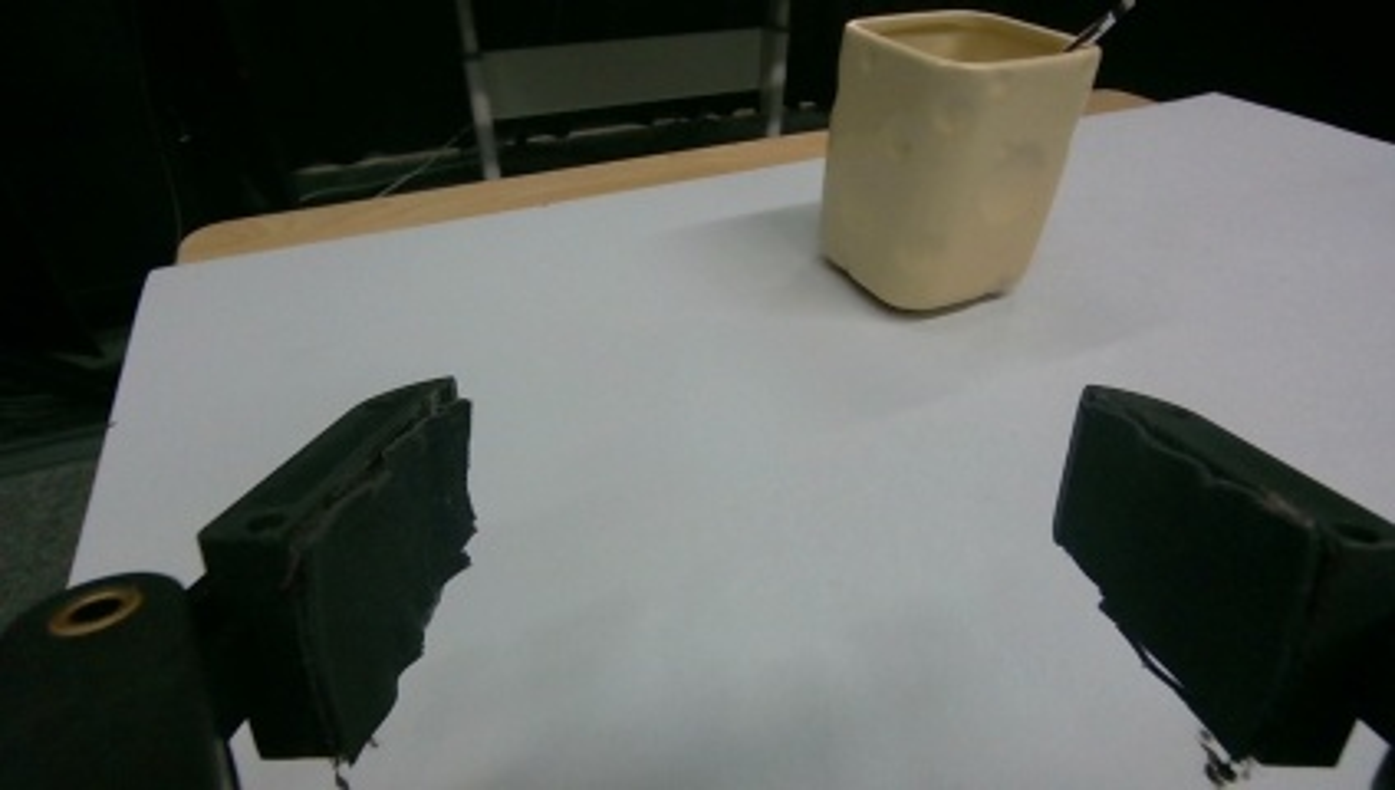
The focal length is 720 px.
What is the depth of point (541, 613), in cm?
20.6
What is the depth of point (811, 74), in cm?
238.4
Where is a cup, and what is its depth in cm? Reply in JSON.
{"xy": [949, 153], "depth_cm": 27.5}
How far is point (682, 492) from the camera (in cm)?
24.4
